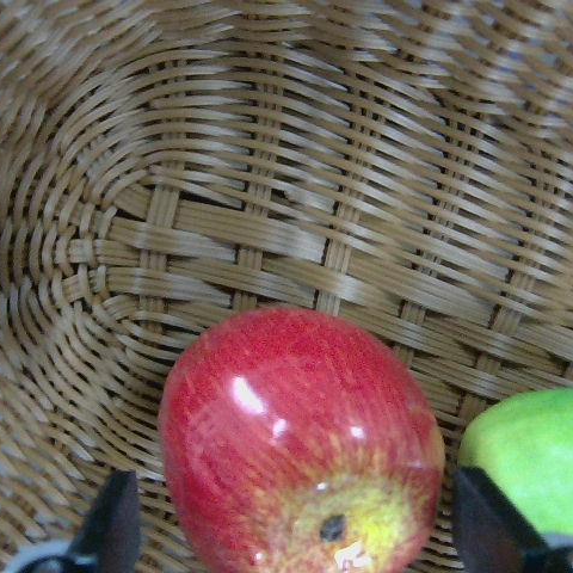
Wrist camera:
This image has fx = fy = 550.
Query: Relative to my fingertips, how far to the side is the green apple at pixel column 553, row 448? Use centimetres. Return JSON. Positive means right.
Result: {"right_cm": 7.2}
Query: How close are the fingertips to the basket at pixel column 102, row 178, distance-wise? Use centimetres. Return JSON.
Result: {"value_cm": 11.6}
